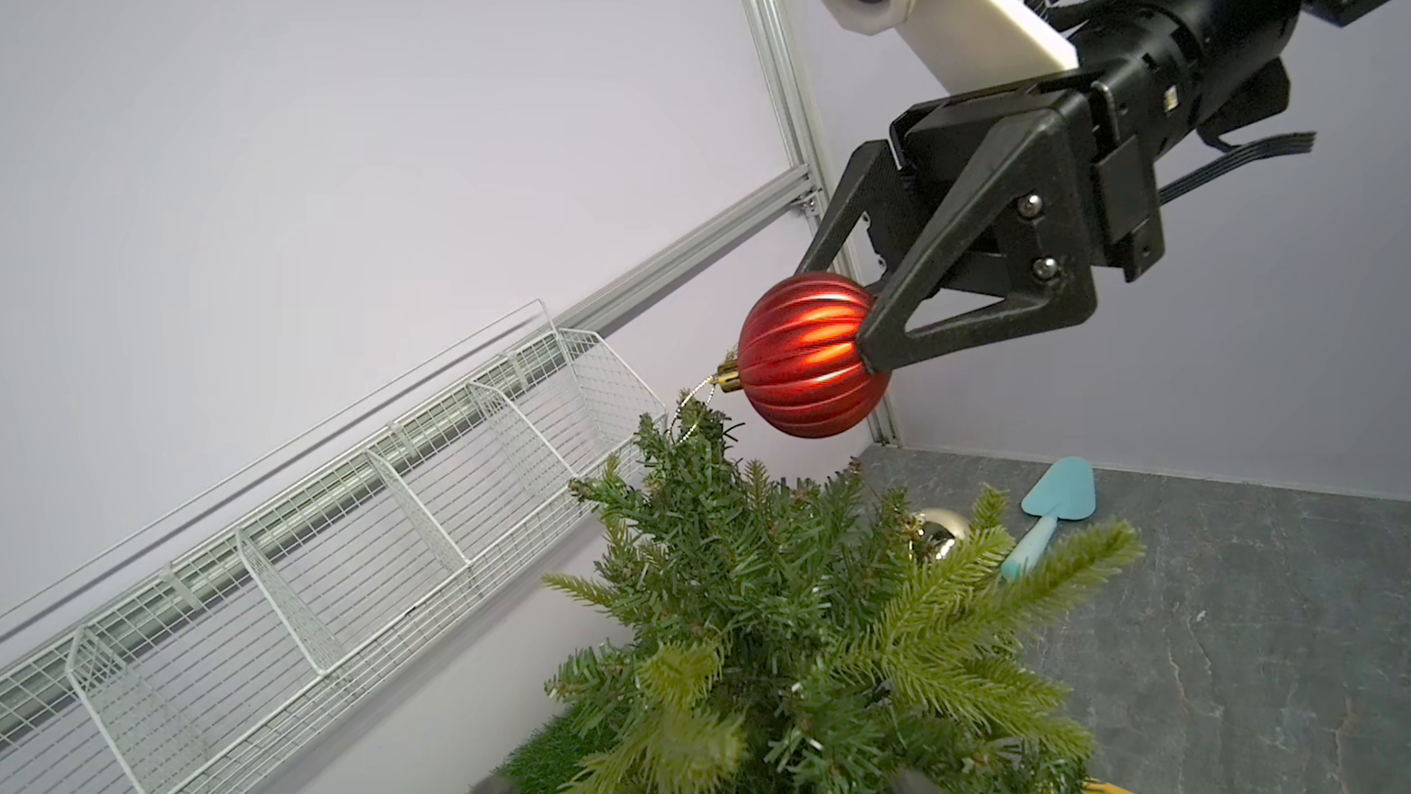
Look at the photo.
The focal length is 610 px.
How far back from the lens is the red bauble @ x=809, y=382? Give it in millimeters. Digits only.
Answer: 195
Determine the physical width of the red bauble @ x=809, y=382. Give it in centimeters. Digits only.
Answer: 4.0
